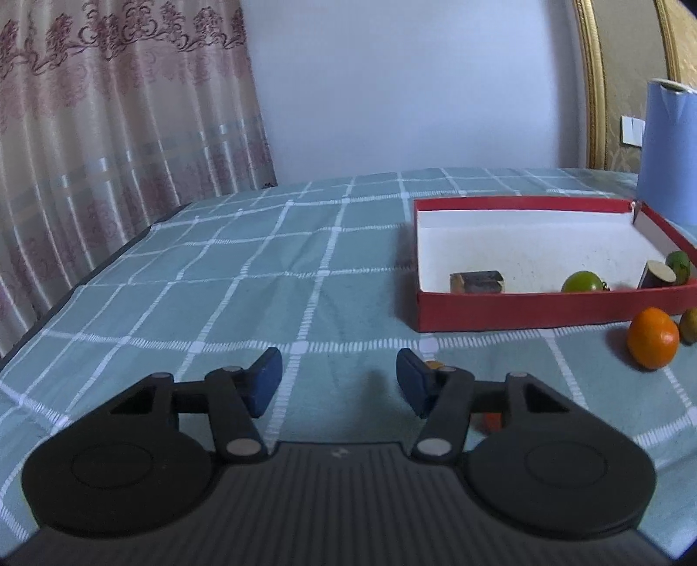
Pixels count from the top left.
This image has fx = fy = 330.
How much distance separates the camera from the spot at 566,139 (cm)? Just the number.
83.0

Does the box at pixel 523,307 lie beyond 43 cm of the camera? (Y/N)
N

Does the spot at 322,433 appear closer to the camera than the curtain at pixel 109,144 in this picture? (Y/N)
Y

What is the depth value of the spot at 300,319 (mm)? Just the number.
254

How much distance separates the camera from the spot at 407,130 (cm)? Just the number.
104.1

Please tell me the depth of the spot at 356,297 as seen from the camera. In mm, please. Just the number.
270

